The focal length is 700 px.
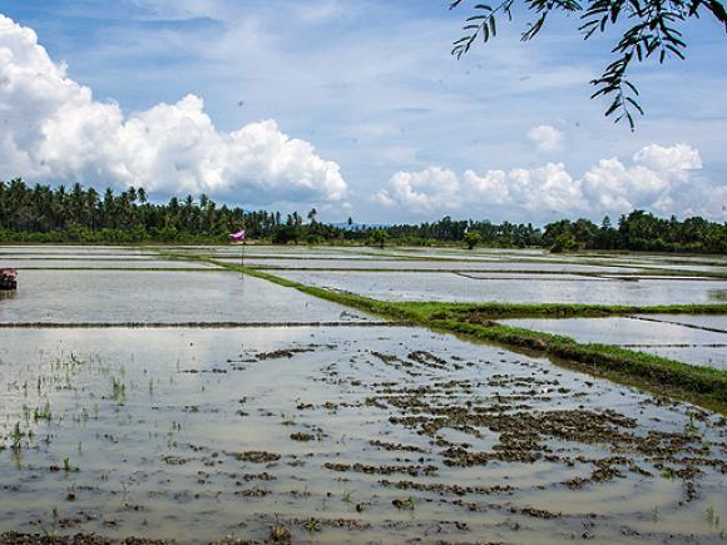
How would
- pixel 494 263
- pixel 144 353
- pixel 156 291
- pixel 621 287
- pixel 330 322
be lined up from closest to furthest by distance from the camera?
pixel 144 353 → pixel 330 322 → pixel 156 291 → pixel 621 287 → pixel 494 263

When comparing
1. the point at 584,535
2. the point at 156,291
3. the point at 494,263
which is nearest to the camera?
the point at 584,535

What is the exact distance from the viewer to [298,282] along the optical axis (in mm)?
28750

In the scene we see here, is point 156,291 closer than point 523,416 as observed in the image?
No

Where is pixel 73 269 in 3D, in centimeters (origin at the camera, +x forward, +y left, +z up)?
(3345, 1392, 12)

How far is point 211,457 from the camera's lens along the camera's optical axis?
6.60m

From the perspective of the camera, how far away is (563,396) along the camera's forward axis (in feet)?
32.0

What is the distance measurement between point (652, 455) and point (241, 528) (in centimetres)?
431

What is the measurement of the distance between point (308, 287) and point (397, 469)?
19.6 meters

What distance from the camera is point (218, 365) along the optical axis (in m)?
11.3

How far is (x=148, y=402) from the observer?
8675 millimetres

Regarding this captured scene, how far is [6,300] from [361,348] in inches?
495

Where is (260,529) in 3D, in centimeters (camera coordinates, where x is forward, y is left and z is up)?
(507, 75, -186)

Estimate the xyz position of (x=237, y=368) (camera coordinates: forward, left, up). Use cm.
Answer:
(1097, 197, -151)

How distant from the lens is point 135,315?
57.4 ft

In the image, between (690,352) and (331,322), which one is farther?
(331,322)

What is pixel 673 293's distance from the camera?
27903 mm

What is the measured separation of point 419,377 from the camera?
10.7 meters

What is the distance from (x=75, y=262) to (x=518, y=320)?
29.9m

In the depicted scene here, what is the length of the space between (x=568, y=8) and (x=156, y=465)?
533 cm

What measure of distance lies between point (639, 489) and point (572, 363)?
6486 mm

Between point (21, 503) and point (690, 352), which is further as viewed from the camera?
point (690, 352)

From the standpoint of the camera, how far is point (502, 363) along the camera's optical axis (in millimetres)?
12214
